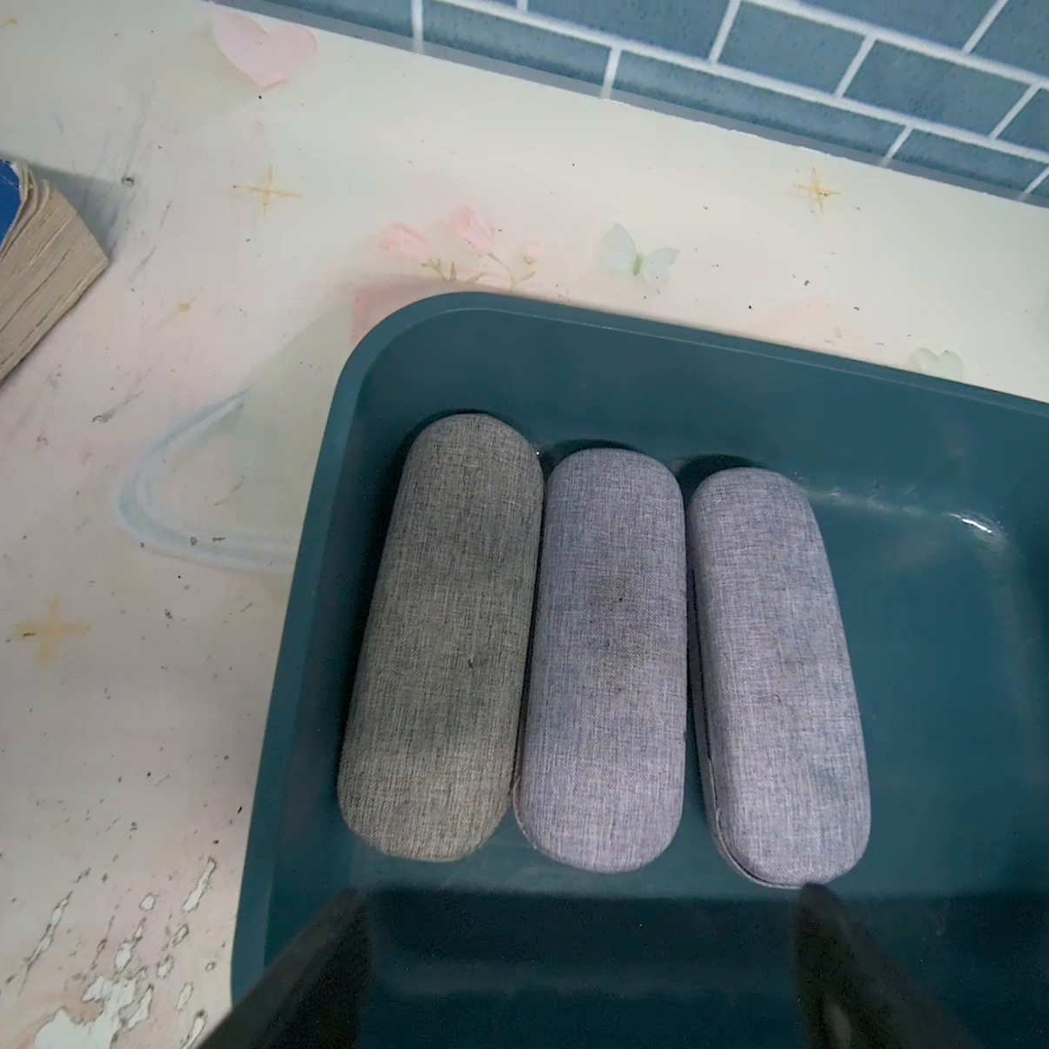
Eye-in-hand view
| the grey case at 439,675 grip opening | 5.8 centimetres |
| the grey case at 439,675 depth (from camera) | 20.9 centimetres |
